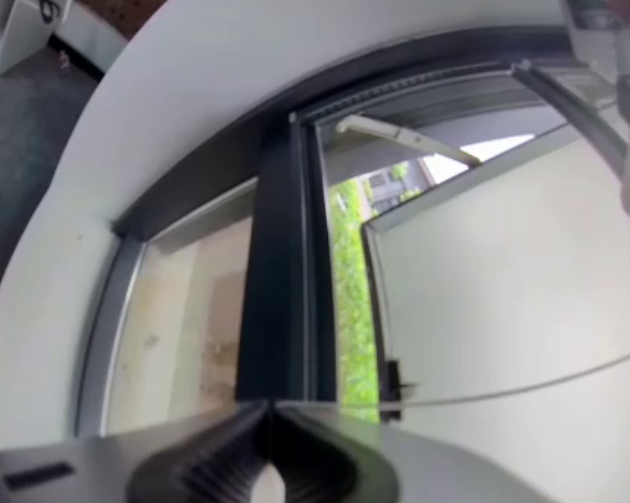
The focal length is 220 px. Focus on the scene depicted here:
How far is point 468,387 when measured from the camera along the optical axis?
0.32m

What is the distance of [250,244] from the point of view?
0.890 ft

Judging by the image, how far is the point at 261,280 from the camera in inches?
9.08

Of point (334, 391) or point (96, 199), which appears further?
point (96, 199)

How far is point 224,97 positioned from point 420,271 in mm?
527

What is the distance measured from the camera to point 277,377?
163mm

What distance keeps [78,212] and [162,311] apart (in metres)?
0.44

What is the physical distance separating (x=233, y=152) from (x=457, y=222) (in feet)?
1.62

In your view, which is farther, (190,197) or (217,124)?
(190,197)

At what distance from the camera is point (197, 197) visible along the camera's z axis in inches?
20.40

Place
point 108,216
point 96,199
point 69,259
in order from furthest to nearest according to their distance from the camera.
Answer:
1. point 108,216
2. point 96,199
3. point 69,259

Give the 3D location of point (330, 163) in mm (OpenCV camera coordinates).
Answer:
(37, -194, 496)

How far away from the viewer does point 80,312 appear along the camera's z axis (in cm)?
39.9

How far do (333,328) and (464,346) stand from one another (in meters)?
0.33

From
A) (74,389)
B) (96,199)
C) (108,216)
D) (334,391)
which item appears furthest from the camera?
(108,216)

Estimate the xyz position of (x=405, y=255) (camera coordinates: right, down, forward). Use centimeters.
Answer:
(21.3, 0.5, 52.3)

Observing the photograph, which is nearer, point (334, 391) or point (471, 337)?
point (334, 391)

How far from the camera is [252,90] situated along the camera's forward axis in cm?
36.8

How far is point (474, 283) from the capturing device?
397 mm

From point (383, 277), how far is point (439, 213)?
0.645 feet

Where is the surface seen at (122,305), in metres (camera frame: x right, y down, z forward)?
(-0.584, 0.144, 0.505)

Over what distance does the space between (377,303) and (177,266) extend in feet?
2.10

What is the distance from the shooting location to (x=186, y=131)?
1.341 feet
